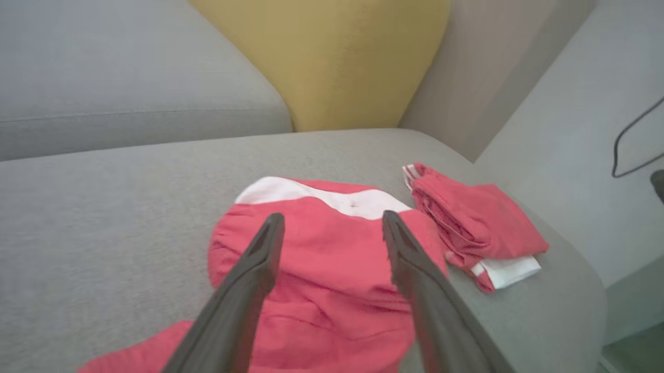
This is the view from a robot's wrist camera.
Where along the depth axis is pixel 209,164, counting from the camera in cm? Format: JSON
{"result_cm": 28.9}
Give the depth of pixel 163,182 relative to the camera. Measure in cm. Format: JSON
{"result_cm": 24.7}
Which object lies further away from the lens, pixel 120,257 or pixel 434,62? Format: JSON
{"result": "pixel 434,62"}
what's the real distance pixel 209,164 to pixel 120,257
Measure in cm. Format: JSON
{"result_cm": 13.7}
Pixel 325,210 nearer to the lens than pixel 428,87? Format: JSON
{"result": true}
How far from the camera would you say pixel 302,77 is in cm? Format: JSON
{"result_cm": 56.7}
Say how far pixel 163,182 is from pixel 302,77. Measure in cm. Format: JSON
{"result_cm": 42.2}
